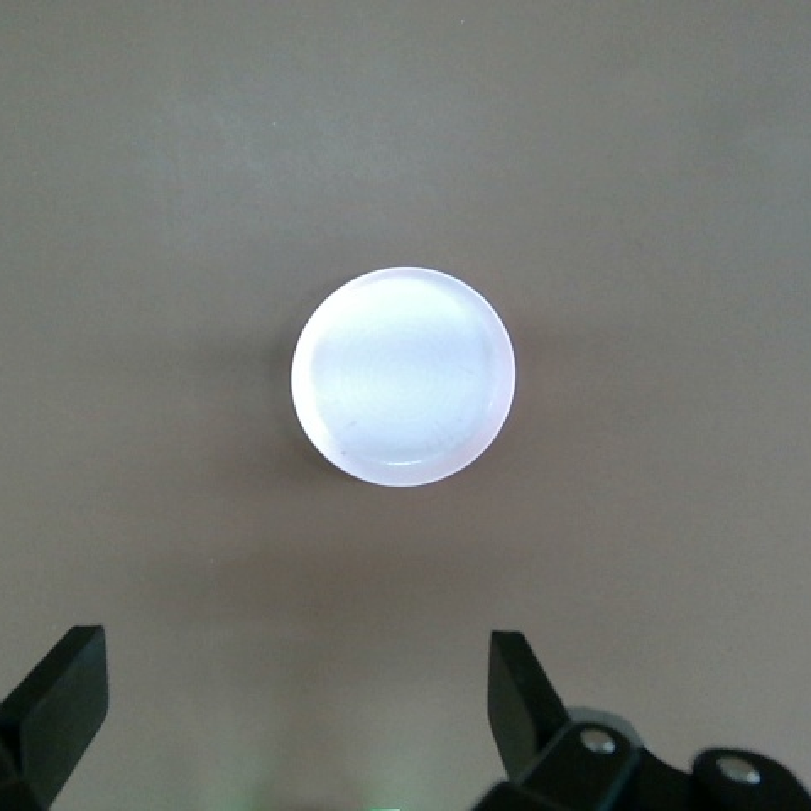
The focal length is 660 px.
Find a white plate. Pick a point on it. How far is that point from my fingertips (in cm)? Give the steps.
Where the fingertips would meet: pixel (304, 646), depth ≈ 16.4 cm
White plate: pixel (402, 377), depth ≈ 55.6 cm
Ahead = object depth − fingertip depth = 55.6 − 16.4 = 39.2 cm
Right of the fingertips ≈ 5.8 cm
Down from the fingertips ≈ -8.6 cm
Distance = √(ahead² + right² + down²) = √(39.2² + 5.8² + (-8.6)²) = 40.5 cm
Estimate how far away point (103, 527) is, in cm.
58.9
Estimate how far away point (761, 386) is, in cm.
56.5
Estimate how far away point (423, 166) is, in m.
0.516
